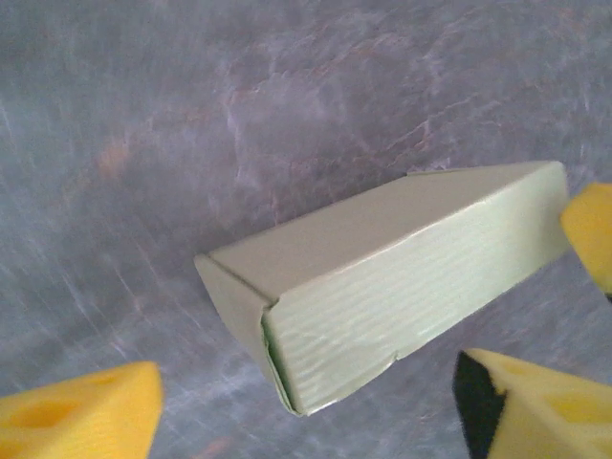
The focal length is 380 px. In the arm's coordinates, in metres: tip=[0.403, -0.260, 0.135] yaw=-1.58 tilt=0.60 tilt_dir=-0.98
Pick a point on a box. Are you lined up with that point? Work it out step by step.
Box: pixel (337, 292)
Going straight down, the gripper lands at: (274, 342)
Gap right in the image: about 0.021 m
Gap up in the image: about 0.012 m
Image right, in the arm's axes = (cos(yaw), sin(yaw)) = (cos(-1.58), sin(-1.58)) = (-0.009, -1.000)
Image up, in the arm's axes = (-sin(yaw), cos(yaw)) = (1.000, -0.009)
Move = gap right * image right + gap up * image up = 0.021 * (-0.009, -1.000) + 0.012 * (1.000, -0.009) = (0.012, -0.021) m
New position = tip + move = (0.403, -0.260) + (0.012, -0.021) = (0.415, -0.281) m
Length of the move = sqrt(0.012^2 + (-0.021)^2) = 0.024 m
Lined up (within 0.02 m)? 0.024 >= 0.02, so no
